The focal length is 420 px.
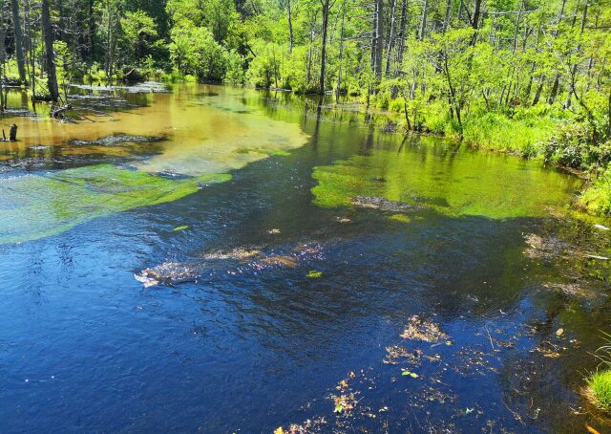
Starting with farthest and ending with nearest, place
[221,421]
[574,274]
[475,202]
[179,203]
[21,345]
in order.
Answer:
1. [475,202]
2. [179,203]
3. [574,274]
4. [21,345]
5. [221,421]

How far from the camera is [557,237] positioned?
953 cm

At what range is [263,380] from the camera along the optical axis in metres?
4.78

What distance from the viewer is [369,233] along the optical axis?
360 inches

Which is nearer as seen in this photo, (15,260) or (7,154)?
(15,260)

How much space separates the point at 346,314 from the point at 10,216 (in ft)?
23.4

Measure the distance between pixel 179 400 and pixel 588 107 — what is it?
50.7 feet

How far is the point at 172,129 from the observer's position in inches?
765

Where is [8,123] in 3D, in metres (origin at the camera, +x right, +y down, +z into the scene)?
(-12.53, -3.92, 17.58)

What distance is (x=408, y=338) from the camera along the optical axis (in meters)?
5.73

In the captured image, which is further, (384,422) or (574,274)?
(574,274)

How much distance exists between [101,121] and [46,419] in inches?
734

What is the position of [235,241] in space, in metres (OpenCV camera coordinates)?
(-1.38, 0.48, 8.21)

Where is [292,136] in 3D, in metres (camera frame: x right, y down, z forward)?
(-0.63, -3.92, 20.28)

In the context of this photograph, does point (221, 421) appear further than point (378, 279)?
No

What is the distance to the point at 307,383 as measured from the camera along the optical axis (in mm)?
4785

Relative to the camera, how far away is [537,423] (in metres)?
4.44

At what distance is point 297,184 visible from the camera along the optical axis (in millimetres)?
12328

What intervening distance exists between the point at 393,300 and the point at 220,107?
25388 millimetres

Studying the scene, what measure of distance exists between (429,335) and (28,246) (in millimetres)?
6994

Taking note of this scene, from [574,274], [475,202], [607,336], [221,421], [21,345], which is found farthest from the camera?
[475,202]

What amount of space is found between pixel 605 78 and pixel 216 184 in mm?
12938

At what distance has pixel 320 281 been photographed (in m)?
6.98
